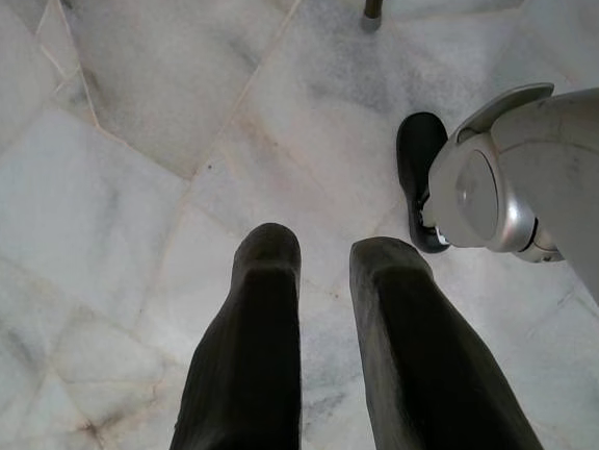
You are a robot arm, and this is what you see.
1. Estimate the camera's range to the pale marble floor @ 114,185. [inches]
The pale marble floor @ 114,185 sits about 26.1 inches away.
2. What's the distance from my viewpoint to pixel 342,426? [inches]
Roughly 27.3 inches from the viewpoint.
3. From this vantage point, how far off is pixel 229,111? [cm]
Roughly 62.0 centimetres.
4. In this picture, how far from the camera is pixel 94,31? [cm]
Pixel 94,31 sits about 62.2 centimetres away.
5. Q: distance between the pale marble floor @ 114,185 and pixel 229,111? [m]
That's roughly 0.221 metres.
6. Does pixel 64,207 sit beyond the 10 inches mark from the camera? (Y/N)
Y
